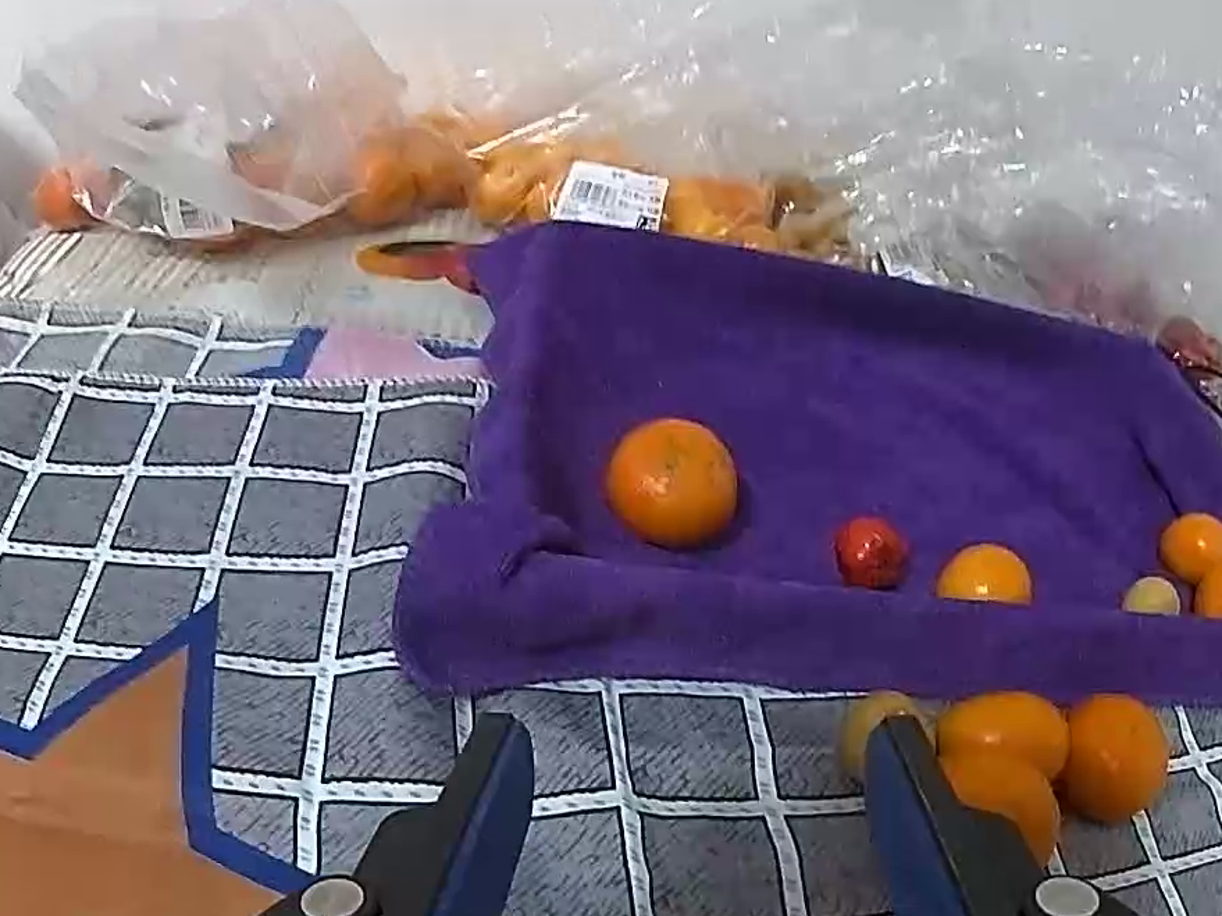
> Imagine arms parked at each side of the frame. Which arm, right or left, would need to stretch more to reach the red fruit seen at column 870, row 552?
Left.
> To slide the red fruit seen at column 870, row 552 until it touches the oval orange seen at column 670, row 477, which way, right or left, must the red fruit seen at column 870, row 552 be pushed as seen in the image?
Left.
